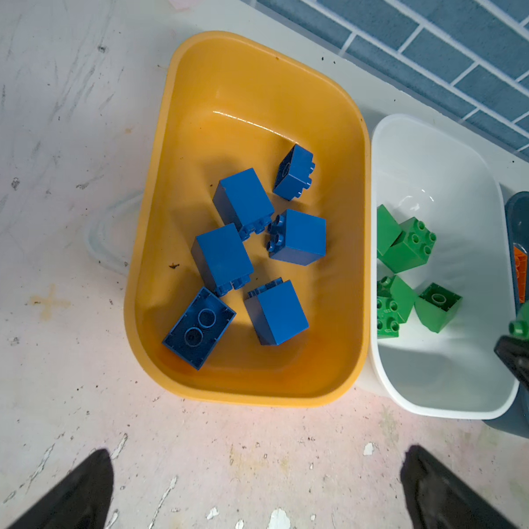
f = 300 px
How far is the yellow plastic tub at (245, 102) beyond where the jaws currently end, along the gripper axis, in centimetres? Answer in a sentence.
The forward distance from the fingertips along the approach axis to the yellow plastic tub at (245, 102) is 24.6cm.
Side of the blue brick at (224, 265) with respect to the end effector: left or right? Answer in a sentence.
Compared with the jaws, the blue brick at (224, 265) is off to the left.
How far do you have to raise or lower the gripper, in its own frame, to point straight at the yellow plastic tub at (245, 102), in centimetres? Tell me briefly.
Go 10.7cm up.
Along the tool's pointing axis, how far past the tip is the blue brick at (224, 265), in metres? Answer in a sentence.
To be level with the blue brick at (224, 265), the gripper must still advance 0.141m.
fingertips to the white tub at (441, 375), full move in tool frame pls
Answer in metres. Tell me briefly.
Move the gripper 0.194m right, 0.124m down and 0.171m forward.
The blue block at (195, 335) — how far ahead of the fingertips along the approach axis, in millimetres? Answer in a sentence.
Along where the gripper points, the separation between its tips and the blue block at (195, 335) is 120mm.
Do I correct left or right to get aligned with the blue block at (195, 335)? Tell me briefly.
The blue block at (195, 335) lies to the gripper's left.
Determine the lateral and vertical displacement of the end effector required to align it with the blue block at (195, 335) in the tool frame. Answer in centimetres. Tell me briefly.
It's 4.3cm left and 3.9cm down.
